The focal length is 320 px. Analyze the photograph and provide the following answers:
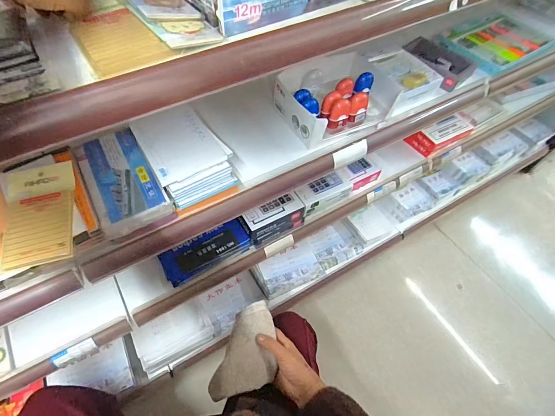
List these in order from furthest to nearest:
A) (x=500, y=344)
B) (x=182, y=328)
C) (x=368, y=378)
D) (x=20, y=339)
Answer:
(x=500, y=344) → (x=368, y=378) → (x=182, y=328) → (x=20, y=339)

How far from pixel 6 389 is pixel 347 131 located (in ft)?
2.650

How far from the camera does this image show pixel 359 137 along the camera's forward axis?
2.045ft

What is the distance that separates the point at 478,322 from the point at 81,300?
1.494 metres

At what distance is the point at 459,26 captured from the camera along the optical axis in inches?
33.87

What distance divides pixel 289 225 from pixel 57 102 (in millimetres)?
536

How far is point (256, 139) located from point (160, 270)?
0.351 metres

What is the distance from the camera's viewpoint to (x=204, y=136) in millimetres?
486

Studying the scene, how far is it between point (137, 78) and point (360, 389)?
1.131 m

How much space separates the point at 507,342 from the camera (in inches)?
54.44

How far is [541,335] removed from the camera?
1.263 m

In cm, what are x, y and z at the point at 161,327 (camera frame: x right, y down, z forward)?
(-30.6, 31.4, 79.5)

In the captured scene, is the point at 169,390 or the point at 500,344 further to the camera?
the point at 500,344

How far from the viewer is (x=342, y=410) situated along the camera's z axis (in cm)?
46.1

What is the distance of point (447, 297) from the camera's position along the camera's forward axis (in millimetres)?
1384

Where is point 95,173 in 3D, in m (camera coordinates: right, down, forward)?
(-0.272, -0.051, 0.449)

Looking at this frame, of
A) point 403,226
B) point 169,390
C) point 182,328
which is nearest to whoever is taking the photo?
point 182,328

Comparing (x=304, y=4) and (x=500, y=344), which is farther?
(x=500, y=344)

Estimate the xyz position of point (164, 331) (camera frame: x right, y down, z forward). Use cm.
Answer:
(-29.9, 32.5, 79.6)

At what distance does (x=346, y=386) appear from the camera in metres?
1.049

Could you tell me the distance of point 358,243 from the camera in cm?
110.8

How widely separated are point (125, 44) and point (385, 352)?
1.166m
